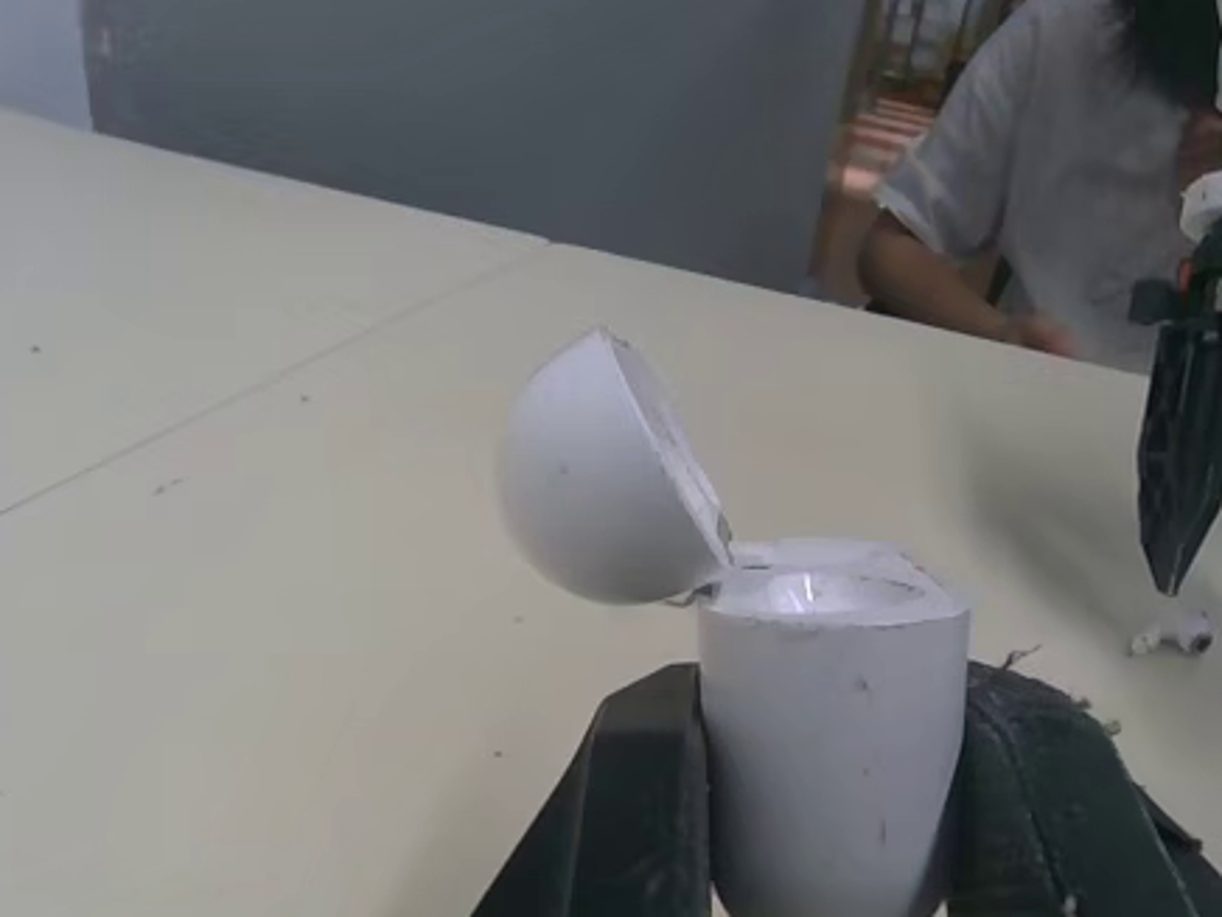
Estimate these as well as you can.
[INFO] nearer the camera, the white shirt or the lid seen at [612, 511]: lid
